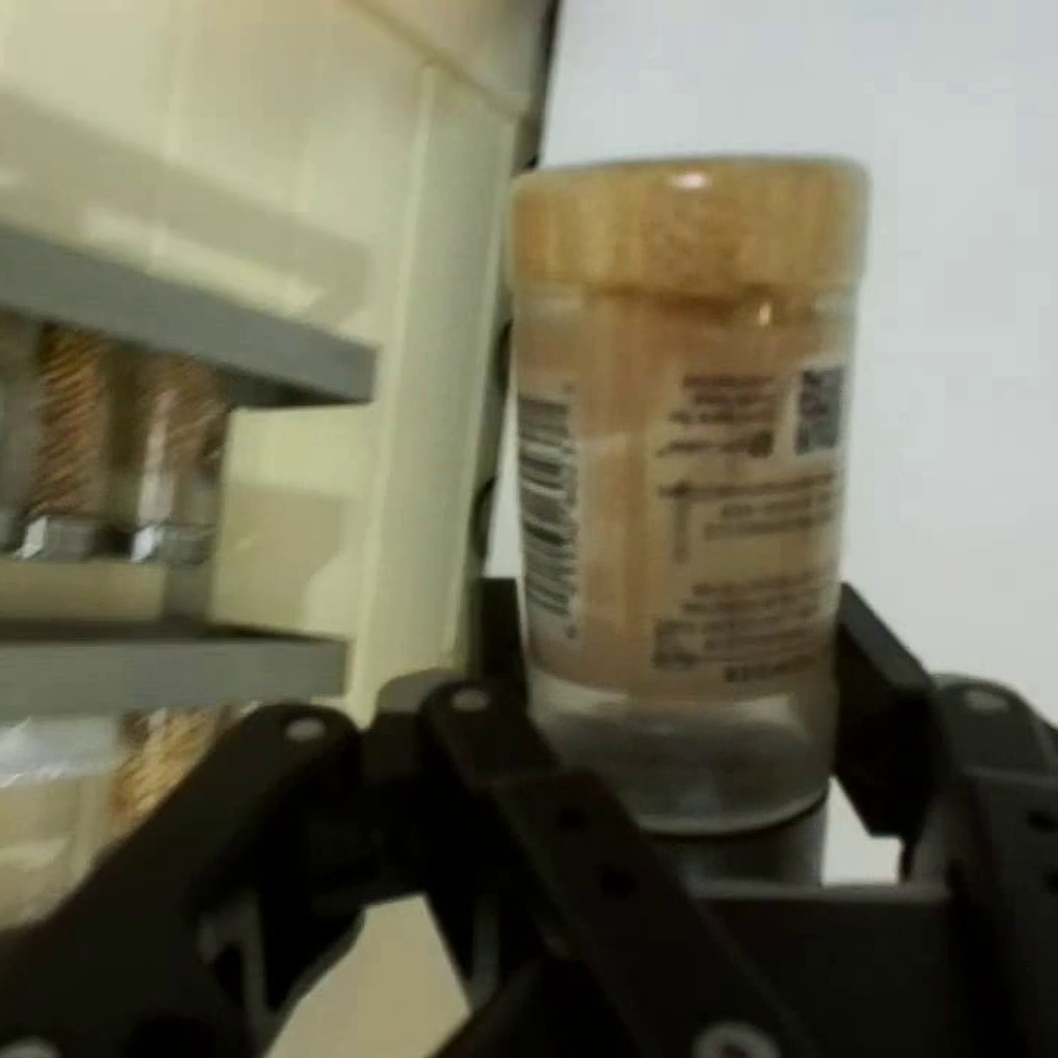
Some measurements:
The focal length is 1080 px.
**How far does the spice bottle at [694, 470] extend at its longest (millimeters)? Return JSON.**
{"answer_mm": 81}

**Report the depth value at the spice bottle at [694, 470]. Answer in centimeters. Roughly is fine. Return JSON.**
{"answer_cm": 12}

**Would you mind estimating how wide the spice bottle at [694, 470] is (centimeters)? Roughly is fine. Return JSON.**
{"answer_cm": 4}

